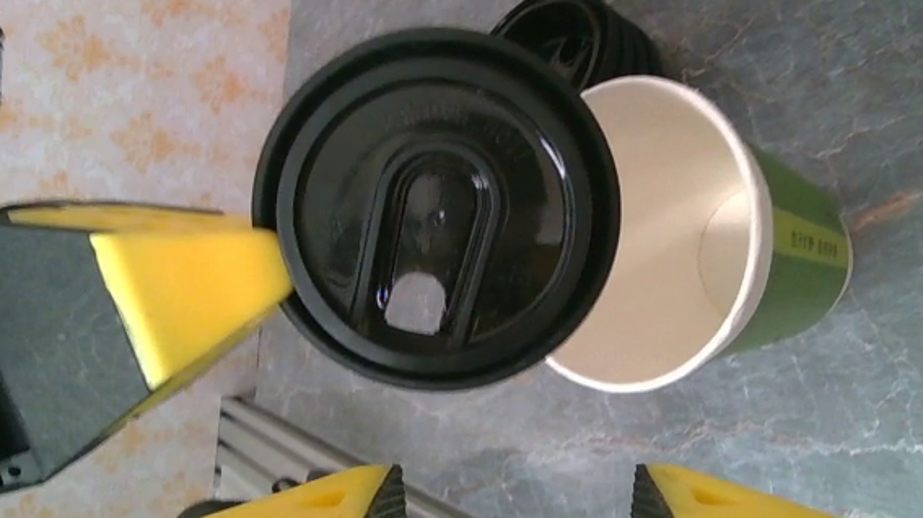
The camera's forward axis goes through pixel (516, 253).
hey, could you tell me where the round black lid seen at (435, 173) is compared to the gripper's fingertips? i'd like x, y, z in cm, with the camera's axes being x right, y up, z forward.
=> -1.9, 5.4, 5.4
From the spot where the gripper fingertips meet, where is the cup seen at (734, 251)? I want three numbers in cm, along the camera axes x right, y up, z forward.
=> 9.1, 3.6, 17.2
